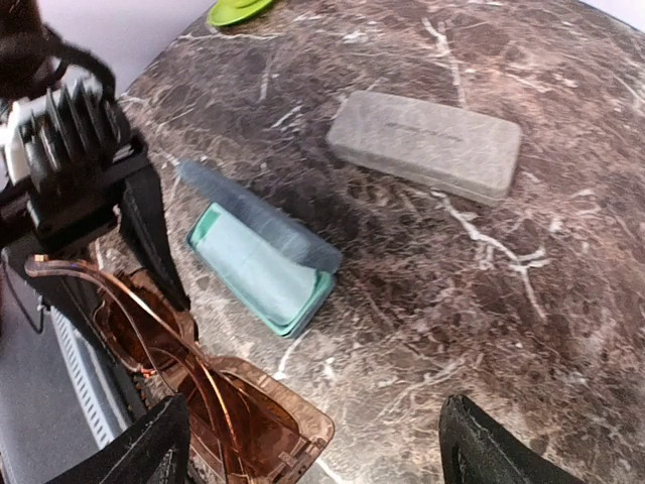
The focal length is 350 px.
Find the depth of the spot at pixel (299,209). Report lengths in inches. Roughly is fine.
It's roughly 13 inches from the lens.
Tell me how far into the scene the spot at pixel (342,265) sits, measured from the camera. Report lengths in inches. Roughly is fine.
11 inches or so.
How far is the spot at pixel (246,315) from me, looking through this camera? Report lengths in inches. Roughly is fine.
12 inches or so.
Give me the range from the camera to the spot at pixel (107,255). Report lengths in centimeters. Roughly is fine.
41 centimeters.
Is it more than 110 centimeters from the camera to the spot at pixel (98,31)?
No.
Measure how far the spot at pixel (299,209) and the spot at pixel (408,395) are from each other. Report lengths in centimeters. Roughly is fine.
Roughly 19 centimeters.
